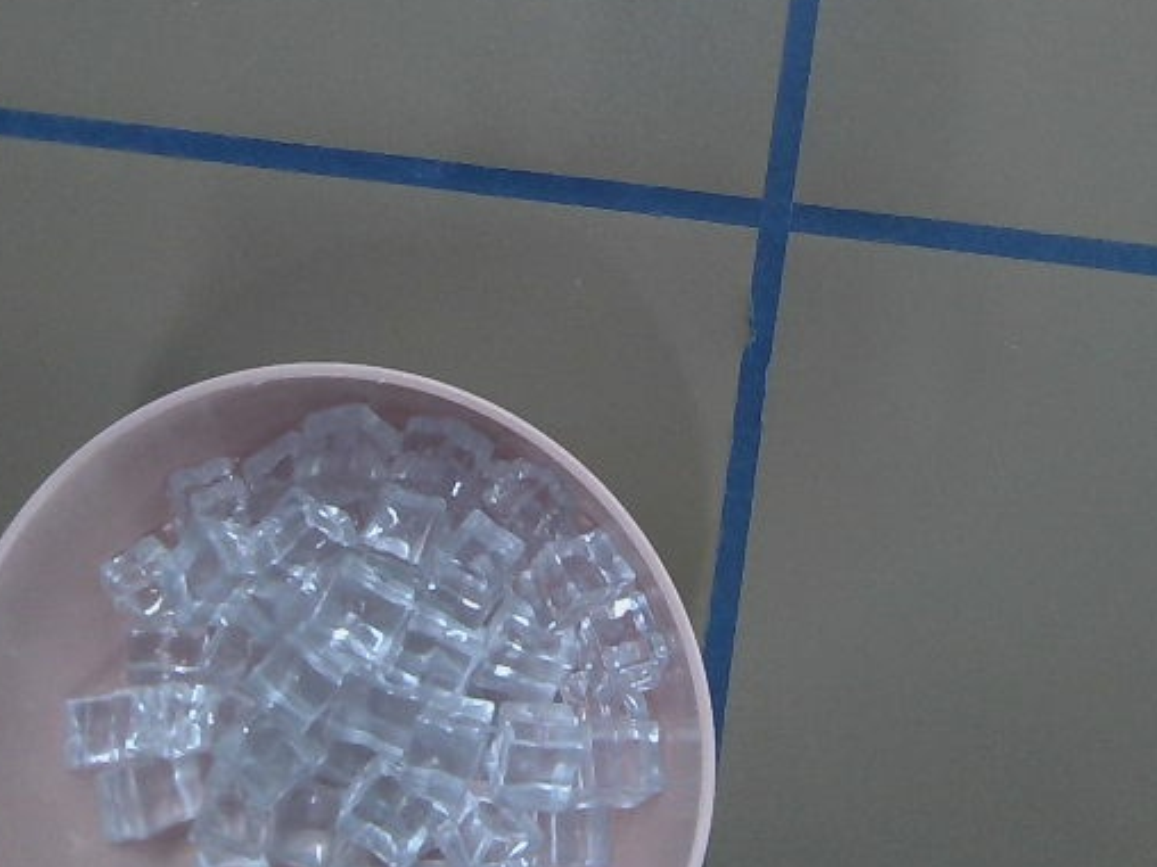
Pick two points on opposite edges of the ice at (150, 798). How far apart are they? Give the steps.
Actual span ≈ 3.0 cm
Edges: (100, 805), (202, 792)
Span in the image = √((202 - 100)² + (805 - 792)²) = 103 px
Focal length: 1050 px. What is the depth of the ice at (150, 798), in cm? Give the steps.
Depth = focal length × actual span / span in the image = 1050 × 3.0 / 103 = 30.6 cm
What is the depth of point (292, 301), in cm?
37.1
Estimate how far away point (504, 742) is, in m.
0.297
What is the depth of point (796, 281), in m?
0.363
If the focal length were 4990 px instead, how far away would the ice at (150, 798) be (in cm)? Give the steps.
Depth = focal length × actual span / span in the image = 4990 × 3.0 / 103 = 145.3 cm
